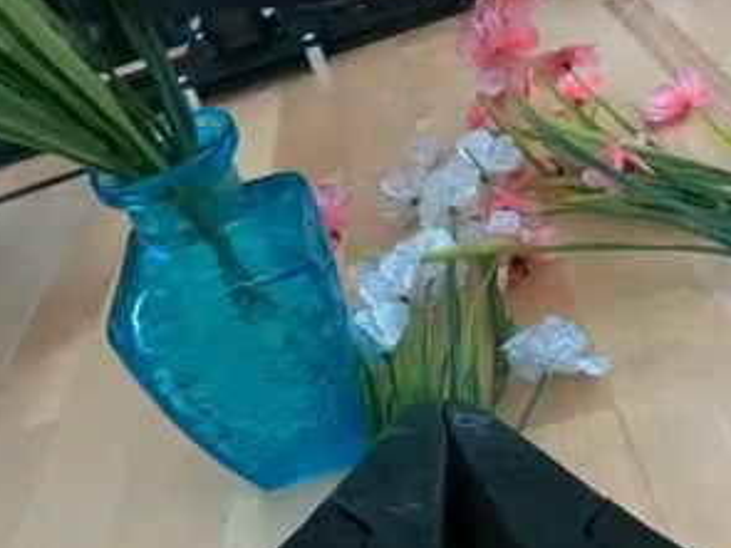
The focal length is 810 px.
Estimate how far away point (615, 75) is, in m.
0.46
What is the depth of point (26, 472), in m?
0.35
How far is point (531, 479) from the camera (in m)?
0.08
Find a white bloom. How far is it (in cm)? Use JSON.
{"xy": [548, 348], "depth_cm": 28.4}
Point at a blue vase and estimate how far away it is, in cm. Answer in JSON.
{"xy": [229, 311], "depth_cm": 24.8}
